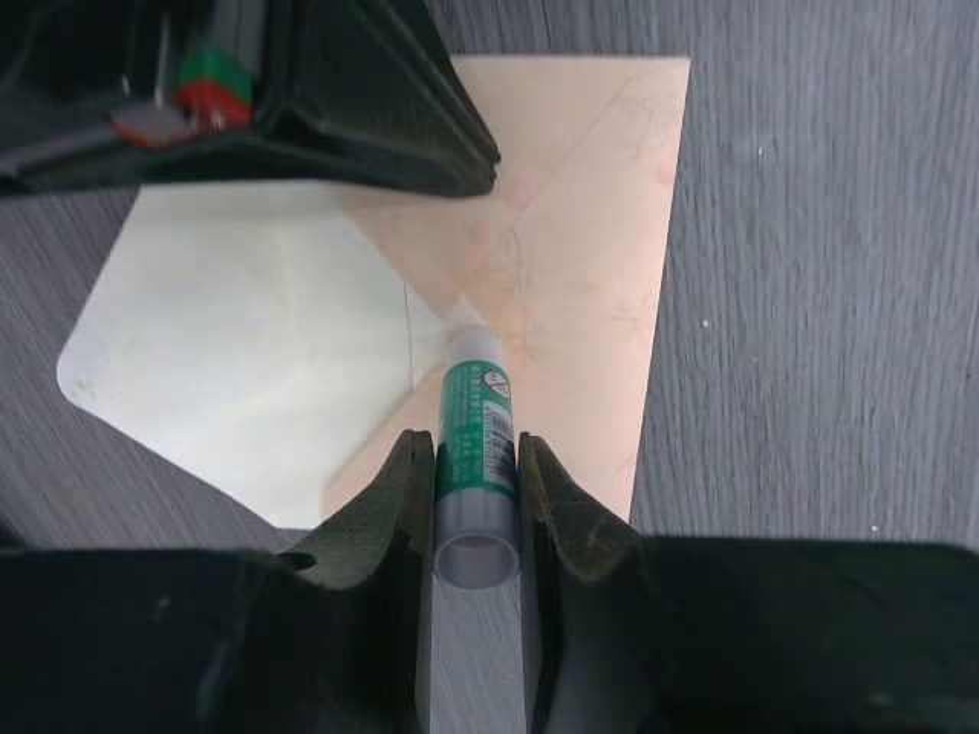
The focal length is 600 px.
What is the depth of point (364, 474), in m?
0.214
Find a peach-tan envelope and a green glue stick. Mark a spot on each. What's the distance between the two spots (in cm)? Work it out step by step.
Peach-tan envelope: at (597, 230), depth ≈ 16.2 cm
Green glue stick: at (478, 421), depth ≈ 14.6 cm
Difference across the image ≈ 5.9 cm
Depth difference = 16.2 - 14.6 = 1.6 cm
Total distance = sqrt(difference across the image^2 + depth difference^2) = sqrt(5.9^2 + 1.6^2) = 6.1 cm
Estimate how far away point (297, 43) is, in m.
0.081
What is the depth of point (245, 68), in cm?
7.3
